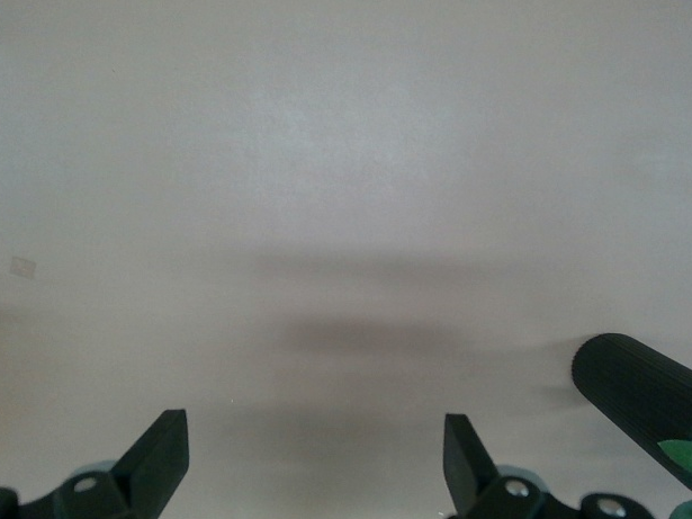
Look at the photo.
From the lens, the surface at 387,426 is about 22 inches away.
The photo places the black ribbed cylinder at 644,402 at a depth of 17 inches.
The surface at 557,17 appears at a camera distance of 19 inches.
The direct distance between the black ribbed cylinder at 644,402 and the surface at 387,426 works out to 11 inches.
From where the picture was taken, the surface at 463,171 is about 20 inches away.
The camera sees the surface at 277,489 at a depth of 23 inches.
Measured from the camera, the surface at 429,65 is 20 inches away.
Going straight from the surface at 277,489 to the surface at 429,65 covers 22 inches.
